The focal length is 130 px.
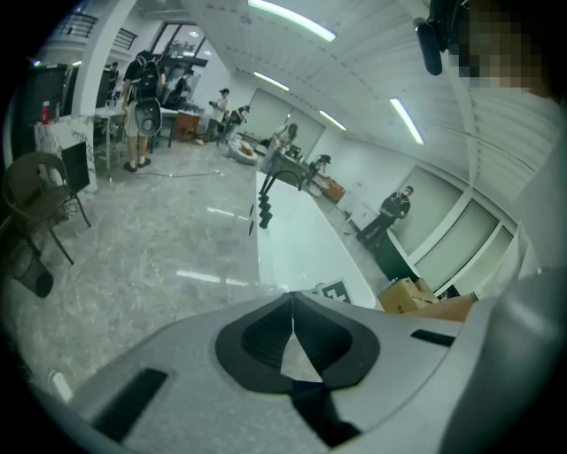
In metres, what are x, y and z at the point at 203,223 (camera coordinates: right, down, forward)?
(-0.831, -0.041, 1.213)

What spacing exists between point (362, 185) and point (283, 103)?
466.7 centimetres

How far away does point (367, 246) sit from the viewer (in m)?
3.01

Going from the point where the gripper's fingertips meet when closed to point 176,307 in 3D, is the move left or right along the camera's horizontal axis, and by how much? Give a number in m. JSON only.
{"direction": "left", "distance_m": 0.675}

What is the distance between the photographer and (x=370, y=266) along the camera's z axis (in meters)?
2.32

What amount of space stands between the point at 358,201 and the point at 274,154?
2.96 meters

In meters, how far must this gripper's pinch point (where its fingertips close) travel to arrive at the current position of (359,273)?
0.90

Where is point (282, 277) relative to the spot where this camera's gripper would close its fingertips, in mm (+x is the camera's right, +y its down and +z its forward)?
(-44, 365, 950)

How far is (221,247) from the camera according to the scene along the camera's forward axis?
112.4 centimetres

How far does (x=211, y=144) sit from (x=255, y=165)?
5.163 feet

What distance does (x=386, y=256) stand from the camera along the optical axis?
2354 mm

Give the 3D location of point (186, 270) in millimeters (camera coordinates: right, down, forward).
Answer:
(-719, 315, 808)

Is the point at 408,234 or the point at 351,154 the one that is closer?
the point at 408,234

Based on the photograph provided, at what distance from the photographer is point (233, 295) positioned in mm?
871

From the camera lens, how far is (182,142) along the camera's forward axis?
250.4 centimetres

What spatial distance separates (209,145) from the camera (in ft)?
10.46

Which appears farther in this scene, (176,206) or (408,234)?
(408,234)

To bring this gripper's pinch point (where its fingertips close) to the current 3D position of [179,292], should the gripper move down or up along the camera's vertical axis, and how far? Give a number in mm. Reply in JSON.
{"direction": "down", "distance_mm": 368}

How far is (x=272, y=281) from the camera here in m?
0.48

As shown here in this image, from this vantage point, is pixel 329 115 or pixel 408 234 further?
pixel 329 115

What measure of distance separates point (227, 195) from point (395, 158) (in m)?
4.66

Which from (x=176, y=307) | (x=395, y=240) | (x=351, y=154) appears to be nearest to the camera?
(x=176, y=307)

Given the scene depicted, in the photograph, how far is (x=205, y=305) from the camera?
0.72m

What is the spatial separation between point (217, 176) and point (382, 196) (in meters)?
4.17

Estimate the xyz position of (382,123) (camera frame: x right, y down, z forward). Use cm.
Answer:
(249.8, -270.7, 253.3)

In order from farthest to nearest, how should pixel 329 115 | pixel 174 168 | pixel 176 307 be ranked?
pixel 329 115, pixel 174 168, pixel 176 307

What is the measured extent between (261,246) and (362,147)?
5601 millimetres
